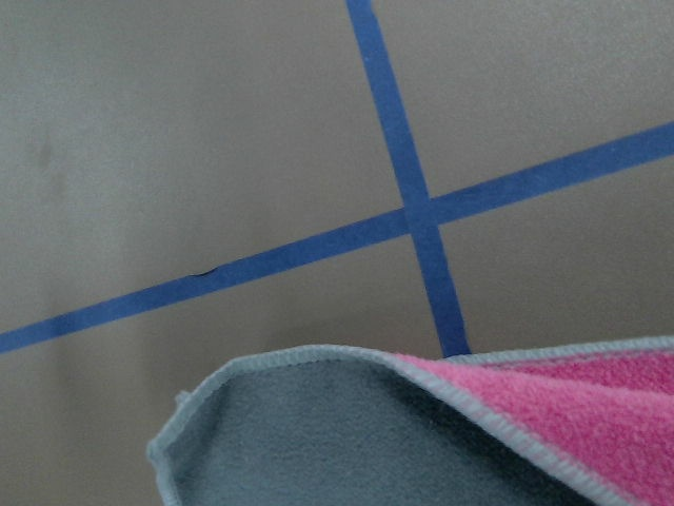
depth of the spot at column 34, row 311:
244 millimeters
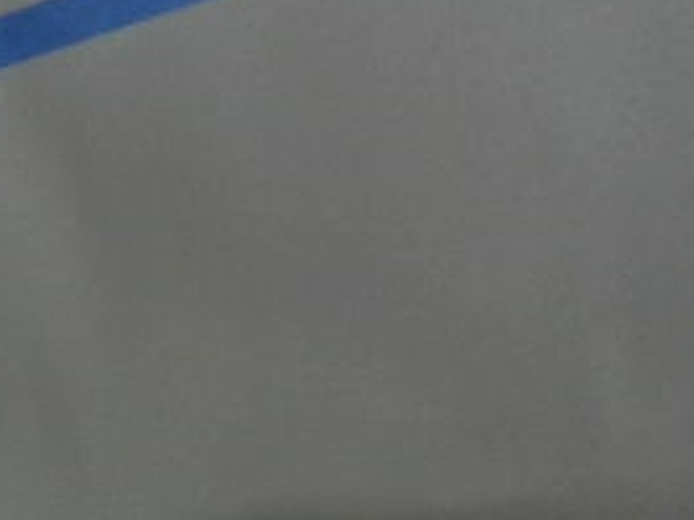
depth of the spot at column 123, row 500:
211 millimeters
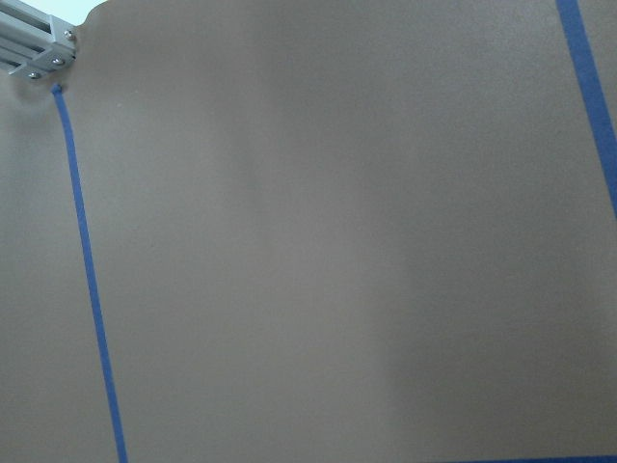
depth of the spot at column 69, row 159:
408 millimeters
